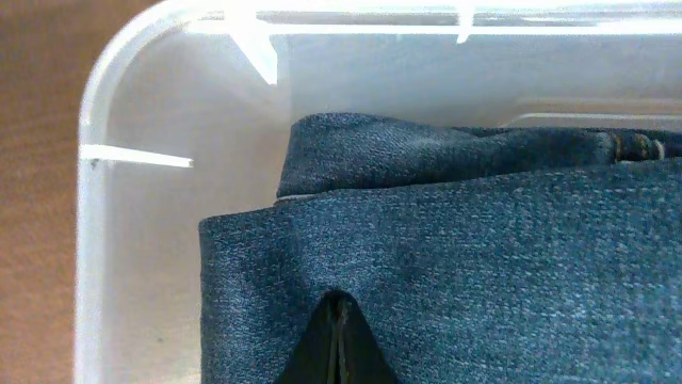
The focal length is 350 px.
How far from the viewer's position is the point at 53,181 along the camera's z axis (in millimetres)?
219

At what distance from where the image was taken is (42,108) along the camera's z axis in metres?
0.221

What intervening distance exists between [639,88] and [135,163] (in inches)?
11.55

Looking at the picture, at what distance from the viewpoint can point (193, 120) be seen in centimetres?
21.0

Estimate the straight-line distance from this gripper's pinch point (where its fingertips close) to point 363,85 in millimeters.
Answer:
142

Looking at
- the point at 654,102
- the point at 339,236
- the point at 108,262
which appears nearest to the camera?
the point at 339,236

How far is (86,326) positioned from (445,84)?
265 mm

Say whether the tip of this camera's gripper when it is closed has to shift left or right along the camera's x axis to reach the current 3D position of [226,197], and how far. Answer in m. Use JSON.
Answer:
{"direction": "left", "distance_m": 0.069}

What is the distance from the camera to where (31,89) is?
22.1cm

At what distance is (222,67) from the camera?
0.683ft

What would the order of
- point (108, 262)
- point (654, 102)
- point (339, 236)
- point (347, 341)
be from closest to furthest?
point (347, 341), point (339, 236), point (654, 102), point (108, 262)

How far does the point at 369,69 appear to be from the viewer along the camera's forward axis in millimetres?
200

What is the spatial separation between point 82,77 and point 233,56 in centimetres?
10.1

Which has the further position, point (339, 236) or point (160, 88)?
point (160, 88)

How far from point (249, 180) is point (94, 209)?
0.103 metres

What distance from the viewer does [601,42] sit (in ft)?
0.614

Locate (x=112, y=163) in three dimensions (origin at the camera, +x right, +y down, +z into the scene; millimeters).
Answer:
(-144, -18, 215)

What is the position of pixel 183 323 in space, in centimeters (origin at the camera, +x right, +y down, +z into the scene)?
(-9.7, 8.0, 21.0)

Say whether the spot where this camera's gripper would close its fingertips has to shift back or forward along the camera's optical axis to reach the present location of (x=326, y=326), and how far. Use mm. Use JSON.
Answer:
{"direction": "back", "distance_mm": 20}

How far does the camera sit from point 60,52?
0.219m

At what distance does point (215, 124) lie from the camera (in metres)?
0.208

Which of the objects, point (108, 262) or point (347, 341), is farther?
point (108, 262)

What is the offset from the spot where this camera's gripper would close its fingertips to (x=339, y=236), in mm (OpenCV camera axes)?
(0, -18, 31)

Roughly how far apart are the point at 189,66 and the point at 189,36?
1.8cm

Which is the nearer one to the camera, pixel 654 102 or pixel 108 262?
pixel 654 102

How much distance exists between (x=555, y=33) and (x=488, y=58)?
38mm

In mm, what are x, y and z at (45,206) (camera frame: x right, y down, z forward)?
(-191, 9, 220)
